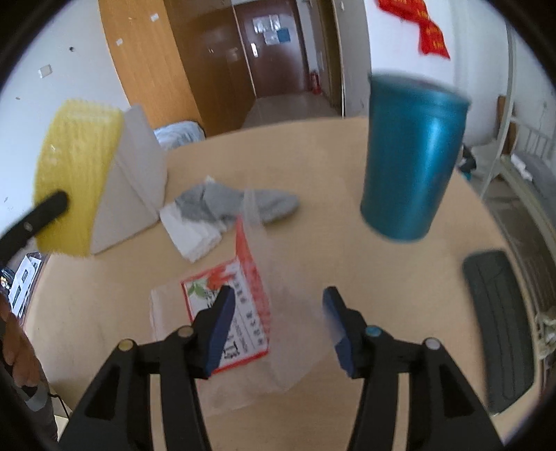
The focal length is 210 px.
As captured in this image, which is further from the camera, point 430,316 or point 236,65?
point 236,65

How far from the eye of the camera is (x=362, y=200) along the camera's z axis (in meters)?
0.201

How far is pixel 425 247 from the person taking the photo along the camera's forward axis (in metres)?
0.167

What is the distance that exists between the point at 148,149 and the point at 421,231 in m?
0.358

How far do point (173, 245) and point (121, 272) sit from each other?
0.088 m

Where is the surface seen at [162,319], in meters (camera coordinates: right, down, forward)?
(-0.110, 0.080, 0.167)

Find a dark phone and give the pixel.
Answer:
(497, 326)

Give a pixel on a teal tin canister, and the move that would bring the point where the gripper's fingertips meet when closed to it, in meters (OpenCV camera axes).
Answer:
(414, 160), offset (0.091, -0.088, -0.012)

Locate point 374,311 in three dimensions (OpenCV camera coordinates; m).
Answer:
(0.072, 0.058, 0.144)

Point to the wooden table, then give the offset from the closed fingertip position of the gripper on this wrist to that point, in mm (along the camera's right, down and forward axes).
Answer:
[330,250], offset (45, -23, 58)

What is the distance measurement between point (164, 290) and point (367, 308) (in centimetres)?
18.8

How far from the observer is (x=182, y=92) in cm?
117.2

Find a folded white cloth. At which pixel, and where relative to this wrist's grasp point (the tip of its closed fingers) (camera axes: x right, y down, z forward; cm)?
[191, 232], offset (-9.7, -3.9, 9.1)

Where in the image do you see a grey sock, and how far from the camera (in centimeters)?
(226, 205), 23.5 centimeters

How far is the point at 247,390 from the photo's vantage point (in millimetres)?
121

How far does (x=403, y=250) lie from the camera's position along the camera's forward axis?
0.171 m

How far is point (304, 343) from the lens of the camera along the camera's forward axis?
0.139 meters

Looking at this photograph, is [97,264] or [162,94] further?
[162,94]

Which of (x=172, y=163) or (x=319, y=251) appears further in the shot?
(x=172, y=163)

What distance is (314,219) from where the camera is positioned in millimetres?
213

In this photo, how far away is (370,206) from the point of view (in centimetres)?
18.3

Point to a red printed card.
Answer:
(240,305)

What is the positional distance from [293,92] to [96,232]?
3.928m
